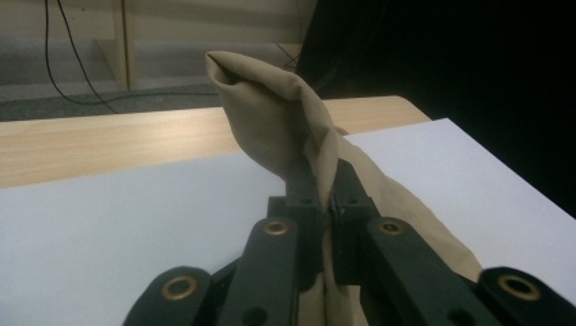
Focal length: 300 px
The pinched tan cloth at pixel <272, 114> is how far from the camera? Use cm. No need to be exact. ~10 cm
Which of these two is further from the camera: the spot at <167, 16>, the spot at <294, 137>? The spot at <167, 16>
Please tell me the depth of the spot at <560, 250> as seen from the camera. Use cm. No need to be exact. ~35 cm
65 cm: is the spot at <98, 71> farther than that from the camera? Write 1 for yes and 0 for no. 1
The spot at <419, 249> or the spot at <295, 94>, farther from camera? The spot at <295, 94>
